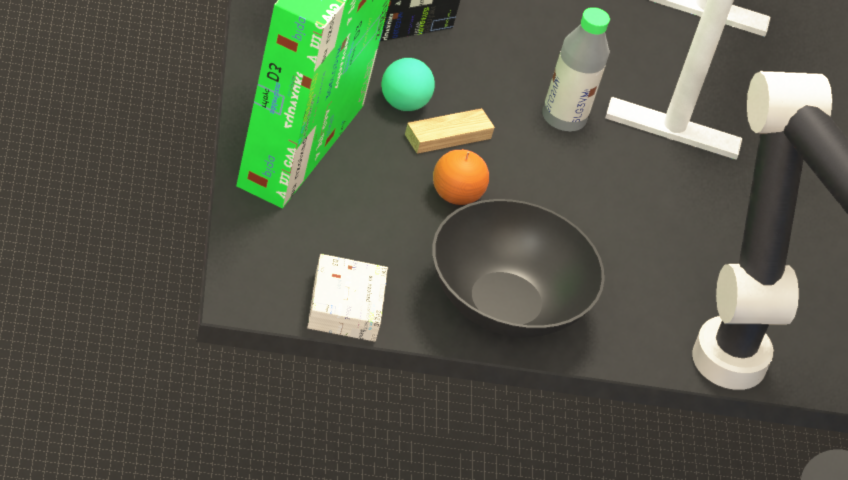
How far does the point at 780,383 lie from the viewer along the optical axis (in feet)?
9.40

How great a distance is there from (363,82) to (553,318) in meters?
0.36

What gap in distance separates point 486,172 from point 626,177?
0.20 meters

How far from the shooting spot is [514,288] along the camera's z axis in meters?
2.88

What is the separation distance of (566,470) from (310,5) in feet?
3.99

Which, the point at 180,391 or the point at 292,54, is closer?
the point at 292,54

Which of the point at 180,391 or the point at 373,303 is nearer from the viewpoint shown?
the point at 373,303

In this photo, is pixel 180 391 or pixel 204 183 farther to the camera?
pixel 204 183

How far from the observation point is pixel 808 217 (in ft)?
10.04

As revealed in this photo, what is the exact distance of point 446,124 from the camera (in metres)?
3.02

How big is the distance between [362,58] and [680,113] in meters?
0.40

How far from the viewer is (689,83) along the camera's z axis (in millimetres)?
3044

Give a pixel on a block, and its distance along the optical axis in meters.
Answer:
(449, 130), 3.013 meters

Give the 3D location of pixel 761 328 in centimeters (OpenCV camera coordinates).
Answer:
(35.5, 9.3, 280.0)

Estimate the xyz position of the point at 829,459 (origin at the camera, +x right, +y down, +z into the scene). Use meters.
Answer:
(0.372, 0.201, 2.446)

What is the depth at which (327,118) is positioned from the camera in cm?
290.5

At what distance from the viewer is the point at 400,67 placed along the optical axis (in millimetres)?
3012

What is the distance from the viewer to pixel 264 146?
2853 millimetres
